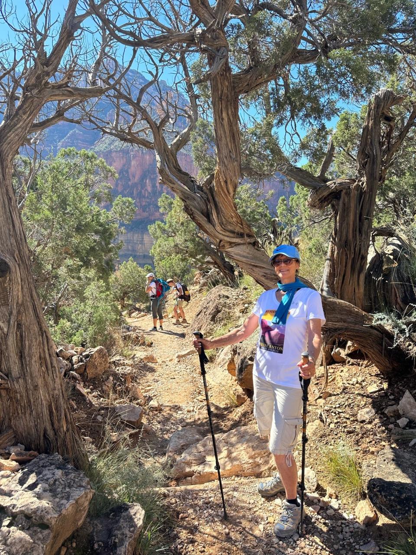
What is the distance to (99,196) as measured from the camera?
17469 millimetres

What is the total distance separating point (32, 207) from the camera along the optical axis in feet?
30.4

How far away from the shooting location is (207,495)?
356 cm

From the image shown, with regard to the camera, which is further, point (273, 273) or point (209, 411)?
point (273, 273)

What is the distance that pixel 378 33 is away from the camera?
16.6 ft

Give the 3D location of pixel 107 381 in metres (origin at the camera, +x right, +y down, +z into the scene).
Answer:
(-1.47, 1.53, 6.02)

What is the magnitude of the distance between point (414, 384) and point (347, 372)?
2.72ft

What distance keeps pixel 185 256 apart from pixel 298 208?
195 inches

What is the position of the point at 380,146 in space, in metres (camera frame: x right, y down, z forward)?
(2.37, -1.80, 5.65)

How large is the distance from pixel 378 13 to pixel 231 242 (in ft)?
11.0

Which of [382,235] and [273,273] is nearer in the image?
[273,273]

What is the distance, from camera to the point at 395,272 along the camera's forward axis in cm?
497

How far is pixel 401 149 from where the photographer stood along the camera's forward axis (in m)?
7.27

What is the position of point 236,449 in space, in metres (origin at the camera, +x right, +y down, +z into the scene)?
(0.30, 1.81, 4.34)

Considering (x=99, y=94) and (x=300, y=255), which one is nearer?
(x=99, y=94)

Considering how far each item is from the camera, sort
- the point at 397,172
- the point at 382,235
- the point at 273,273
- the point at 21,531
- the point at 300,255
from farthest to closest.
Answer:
1. the point at 300,255
2. the point at 397,172
3. the point at 382,235
4. the point at 273,273
5. the point at 21,531

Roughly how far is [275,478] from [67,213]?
26.1 feet

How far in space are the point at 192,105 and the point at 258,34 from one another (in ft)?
3.59

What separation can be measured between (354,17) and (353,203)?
229 cm

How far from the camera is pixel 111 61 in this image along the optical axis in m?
8.17

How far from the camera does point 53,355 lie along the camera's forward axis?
3303 millimetres

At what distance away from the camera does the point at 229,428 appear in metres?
5.29

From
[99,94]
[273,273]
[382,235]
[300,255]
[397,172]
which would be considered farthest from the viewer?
[300,255]
